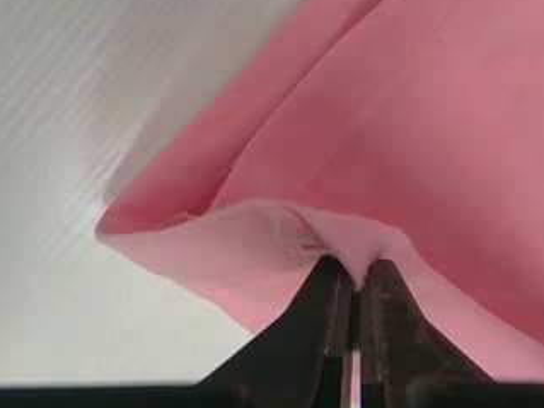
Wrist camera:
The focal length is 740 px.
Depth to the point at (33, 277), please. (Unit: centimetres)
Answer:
22.7 centimetres.
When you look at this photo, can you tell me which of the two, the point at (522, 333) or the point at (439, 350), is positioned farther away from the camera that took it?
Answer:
The point at (522, 333).
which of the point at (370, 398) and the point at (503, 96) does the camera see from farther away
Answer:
The point at (503, 96).
